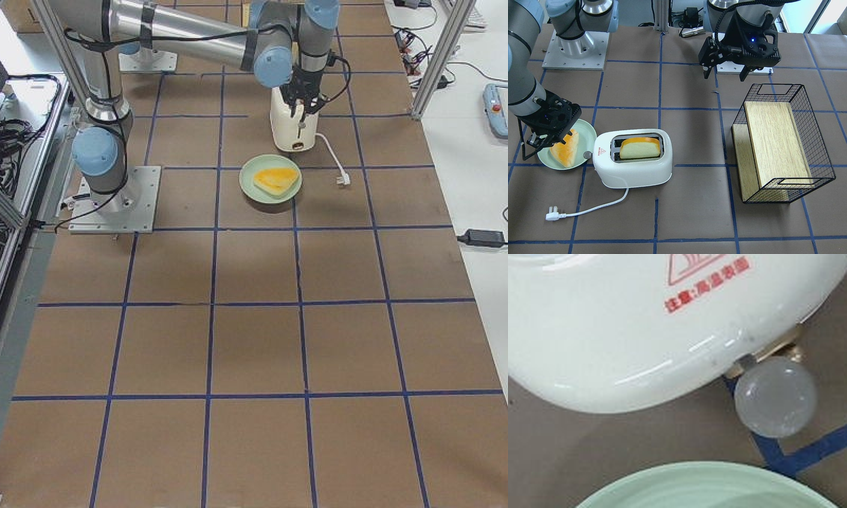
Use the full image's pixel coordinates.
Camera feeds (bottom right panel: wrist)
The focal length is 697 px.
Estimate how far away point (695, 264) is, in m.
0.187
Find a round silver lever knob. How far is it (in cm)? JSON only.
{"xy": [778, 397], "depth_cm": 20.4}
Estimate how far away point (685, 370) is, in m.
0.196
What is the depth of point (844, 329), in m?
0.341
